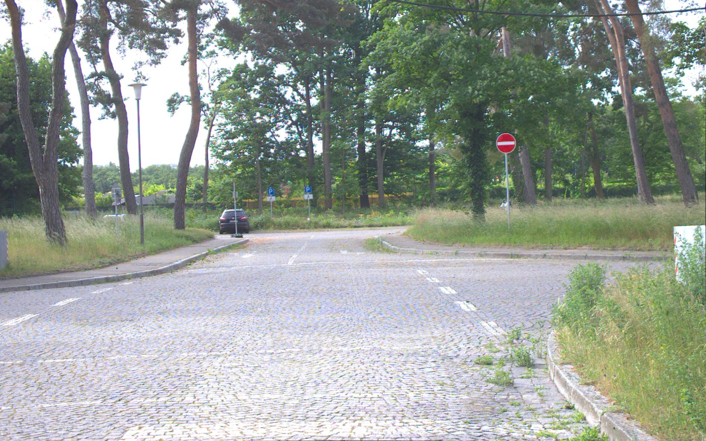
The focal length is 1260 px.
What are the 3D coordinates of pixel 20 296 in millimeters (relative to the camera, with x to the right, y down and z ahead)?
(-5935, 1444, 22673)

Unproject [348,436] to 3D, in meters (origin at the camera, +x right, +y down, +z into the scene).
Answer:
(-0.01, 1.42, 8.18)

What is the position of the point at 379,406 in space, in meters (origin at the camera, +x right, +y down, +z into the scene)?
(0.21, 1.40, 9.27)

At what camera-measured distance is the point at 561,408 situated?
367 inches

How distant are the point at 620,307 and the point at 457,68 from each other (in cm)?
2802

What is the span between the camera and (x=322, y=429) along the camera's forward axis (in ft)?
27.7

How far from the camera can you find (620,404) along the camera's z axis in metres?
8.58

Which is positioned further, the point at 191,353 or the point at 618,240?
the point at 618,240

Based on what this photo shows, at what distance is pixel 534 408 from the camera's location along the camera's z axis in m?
9.49

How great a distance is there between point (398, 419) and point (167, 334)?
21.4 ft

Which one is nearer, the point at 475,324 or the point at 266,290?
the point at 475,324

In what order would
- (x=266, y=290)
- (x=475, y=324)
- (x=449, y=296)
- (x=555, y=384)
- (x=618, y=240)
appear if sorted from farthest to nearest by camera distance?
(x=618, y=240) > (x=266, y=290) > (x=449, y=296) > (x=475, y=324) > (x=555, y=384)

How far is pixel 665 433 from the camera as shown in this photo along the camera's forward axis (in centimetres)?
744

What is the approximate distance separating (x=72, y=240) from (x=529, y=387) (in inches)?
1052

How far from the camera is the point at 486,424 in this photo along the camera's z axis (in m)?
8.70

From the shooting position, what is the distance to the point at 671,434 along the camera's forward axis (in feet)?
23.9

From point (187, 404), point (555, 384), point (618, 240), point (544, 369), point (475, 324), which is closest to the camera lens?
point (187, 404)

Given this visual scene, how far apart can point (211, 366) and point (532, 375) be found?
10.0ft

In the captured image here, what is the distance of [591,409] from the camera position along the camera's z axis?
884cm

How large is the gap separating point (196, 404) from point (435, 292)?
35.2 ft

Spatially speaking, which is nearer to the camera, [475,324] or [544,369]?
[544,369]

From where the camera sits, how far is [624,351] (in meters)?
9.64

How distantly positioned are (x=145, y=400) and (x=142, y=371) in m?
1.83
